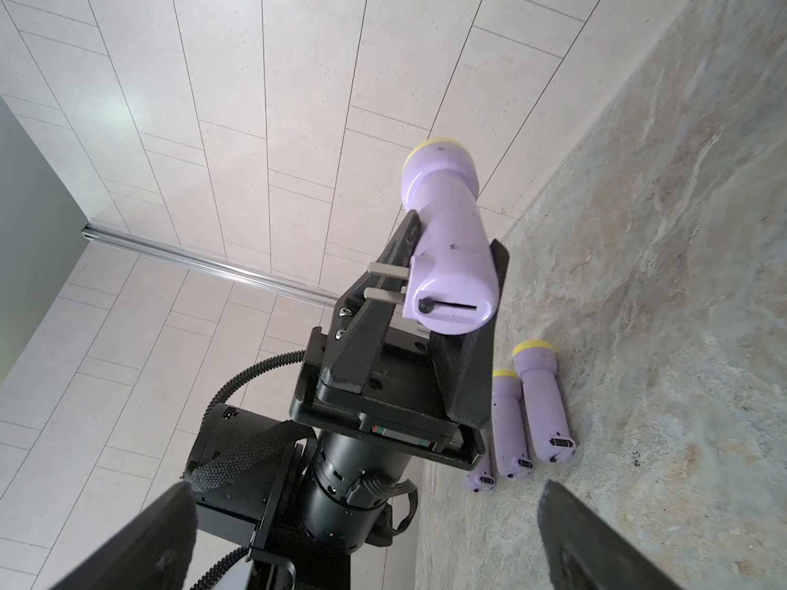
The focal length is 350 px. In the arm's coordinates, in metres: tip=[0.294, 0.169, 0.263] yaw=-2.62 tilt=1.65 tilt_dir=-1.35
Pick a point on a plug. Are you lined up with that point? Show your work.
Plug: pixel (389, 270)
Where the gripper would land, going straight down: right of the image
Gap right in the image ~ 0.054 m (measured in the arm's xy plane; from this camera angle, the point appears left of the landing spot)
Gap up in the image ~ 0.061 m
Image right, in the arm's axes = (cos(yaw), sin(yaw)) = (cos(-2.62), sin(-2.62)) = (-0.867, -0.498)
Image up, in the arm's axes = (-sin(yaw), cos(yaw)) = (0.498, -0.867)
Move = gap right * image right + gap up * image up = 0.054 * (-0.867, -0.498) + 0.061 * (0.498, -0.867) = (-0.016, -0.080) m
Target = tip + move = (0.294, 0.169) + (-0.016, -0.080) = (0.278, 0.089) m
Length of the move = sqrt((-0.016)**2 + (-0.080)**2) = 0.082 m
Lined up (within 0.02 m)? 0.082 >= 0.02, so no
